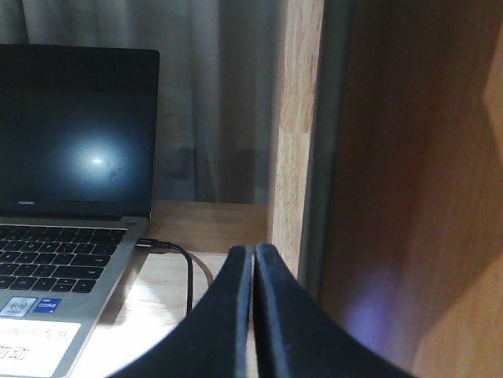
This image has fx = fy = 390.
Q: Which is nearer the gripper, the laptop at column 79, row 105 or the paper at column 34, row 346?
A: The paper
